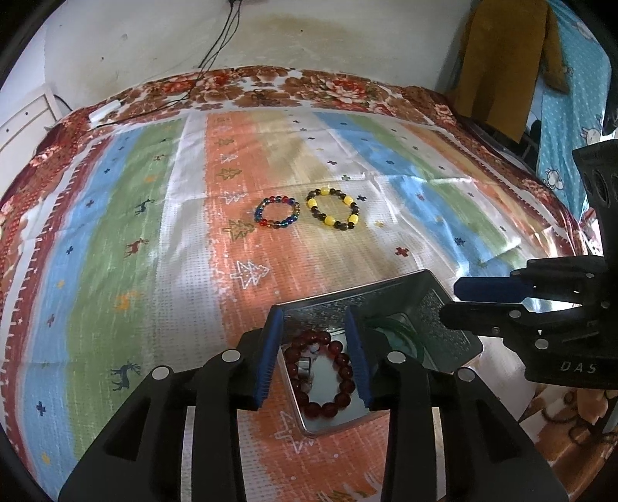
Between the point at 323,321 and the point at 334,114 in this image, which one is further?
the point at 334,114

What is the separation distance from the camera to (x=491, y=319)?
0.096 m

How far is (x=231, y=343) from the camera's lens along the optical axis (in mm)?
194

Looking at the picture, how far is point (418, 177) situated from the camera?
457mm

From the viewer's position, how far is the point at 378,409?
0.063m

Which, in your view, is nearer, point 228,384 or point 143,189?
point 228,384

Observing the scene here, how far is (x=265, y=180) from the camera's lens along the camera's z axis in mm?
365

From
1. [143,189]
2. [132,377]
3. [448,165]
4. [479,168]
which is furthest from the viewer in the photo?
[479,168]

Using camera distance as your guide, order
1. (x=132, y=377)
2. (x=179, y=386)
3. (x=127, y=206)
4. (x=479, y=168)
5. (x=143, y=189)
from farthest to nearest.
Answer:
(x=479, y=168) > (x=143, y=189) > (x=127, y=206) > (x=132, y=377) > (x=179, y=386)

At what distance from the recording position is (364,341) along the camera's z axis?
8.8 centimetres

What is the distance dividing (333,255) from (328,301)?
12.1 centimetres

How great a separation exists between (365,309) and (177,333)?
0.565 ft

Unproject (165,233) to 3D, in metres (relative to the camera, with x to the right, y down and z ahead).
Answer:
(-0.188, -0.027, 0.260)

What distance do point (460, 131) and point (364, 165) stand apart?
2.810ft

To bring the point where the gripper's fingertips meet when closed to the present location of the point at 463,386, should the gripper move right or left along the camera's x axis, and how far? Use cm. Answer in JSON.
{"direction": "right", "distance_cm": 4.9}

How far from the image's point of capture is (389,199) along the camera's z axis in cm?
38.2

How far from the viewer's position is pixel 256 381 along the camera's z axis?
67 mm

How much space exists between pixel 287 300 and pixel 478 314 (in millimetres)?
176

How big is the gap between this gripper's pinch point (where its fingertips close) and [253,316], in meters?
0.107

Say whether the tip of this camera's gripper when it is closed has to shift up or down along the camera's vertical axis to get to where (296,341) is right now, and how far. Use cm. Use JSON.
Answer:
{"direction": "down", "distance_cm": 3.8}

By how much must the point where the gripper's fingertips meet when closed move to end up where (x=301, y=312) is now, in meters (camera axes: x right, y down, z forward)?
(-0.009, 0.007, 0.040)

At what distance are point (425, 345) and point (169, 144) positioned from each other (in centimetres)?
57.9

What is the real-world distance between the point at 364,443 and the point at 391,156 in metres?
0.546

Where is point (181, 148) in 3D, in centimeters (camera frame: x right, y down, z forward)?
(-27.6, -22.3, 40.5)

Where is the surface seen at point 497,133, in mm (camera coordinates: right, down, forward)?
(970, -644, 843)

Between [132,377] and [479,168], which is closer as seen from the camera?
[132,377]

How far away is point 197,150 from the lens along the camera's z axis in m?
0.406
